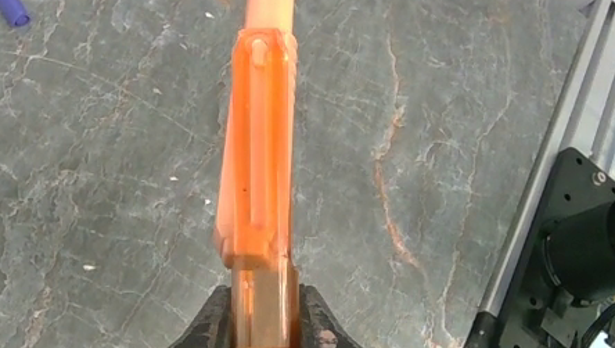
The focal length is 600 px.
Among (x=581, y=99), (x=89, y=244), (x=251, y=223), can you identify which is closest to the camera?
(x=251, y=223)

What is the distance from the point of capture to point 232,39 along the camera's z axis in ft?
1.345

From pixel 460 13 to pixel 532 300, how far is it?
24.5 centimetres

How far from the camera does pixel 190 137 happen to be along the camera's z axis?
1.209 feet

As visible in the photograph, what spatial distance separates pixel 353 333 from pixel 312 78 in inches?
7.00

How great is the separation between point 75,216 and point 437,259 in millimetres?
237

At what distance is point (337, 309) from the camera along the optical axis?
0.366 metres

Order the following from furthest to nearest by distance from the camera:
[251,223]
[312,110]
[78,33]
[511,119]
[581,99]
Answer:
[581,99] → [511,119] → [312,110] → [78,33] → [251,223]

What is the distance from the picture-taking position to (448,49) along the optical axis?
0.498m

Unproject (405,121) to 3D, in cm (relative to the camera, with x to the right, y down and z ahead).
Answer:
(7.1, -3.8, 44.9)

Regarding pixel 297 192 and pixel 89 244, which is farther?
pixel 297 192

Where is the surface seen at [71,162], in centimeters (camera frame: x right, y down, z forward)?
(-13.3, -0.6, 33.1)

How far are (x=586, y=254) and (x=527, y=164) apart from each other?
0.100 metres

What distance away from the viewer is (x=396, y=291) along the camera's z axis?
0.390 m

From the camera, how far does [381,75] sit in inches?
17.95

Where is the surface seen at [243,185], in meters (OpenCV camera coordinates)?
(-0.012, 0.002, 0.113)

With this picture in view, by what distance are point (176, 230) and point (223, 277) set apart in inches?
1.52

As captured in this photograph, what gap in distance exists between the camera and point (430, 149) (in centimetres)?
44.9

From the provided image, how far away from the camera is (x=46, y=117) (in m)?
0.335

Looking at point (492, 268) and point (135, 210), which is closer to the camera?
point (135, 210)

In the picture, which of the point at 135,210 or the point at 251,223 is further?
the point at 135,210

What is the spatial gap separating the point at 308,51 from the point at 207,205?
14.4 centimetres

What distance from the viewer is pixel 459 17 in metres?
0.519
